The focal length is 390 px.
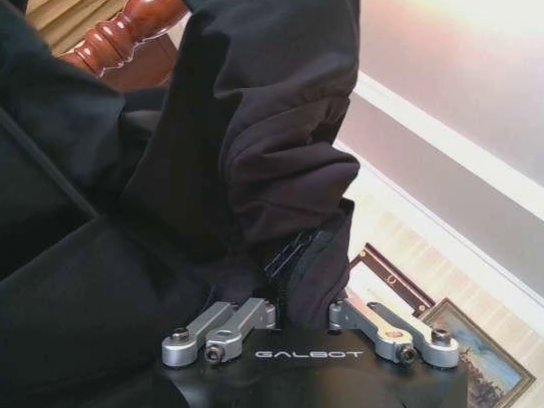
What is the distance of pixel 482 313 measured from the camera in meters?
3.098

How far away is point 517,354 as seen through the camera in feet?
9.586

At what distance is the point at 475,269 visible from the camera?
3.246 m

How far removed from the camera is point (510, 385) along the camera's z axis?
2.845m

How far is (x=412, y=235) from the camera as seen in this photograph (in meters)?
3.500

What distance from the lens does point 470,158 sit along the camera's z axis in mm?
2588

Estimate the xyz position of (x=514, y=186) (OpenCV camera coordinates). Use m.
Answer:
(1.539, -0.114, 2.444)

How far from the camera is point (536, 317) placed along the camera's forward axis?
298.9 cm

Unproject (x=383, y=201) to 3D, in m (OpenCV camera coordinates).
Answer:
(1.063, -0.029, 3.703)

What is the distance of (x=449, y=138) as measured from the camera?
2.681 m

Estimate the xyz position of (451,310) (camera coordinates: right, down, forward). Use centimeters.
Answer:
(146.6, 87.2, 315.2)

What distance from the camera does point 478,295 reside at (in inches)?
124.41
